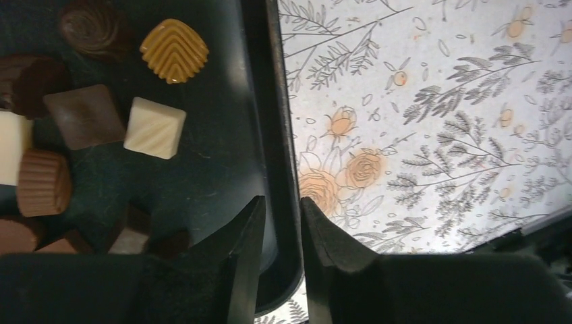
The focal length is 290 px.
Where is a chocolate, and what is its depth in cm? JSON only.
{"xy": [154, 127], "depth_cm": 14.7}
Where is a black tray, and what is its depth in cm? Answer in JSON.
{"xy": [266, 135], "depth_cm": 17.5}
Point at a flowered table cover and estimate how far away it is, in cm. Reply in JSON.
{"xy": [439, 135], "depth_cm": 20.9}
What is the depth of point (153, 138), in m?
0.15
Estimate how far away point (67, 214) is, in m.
0.17
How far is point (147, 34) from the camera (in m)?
0.14
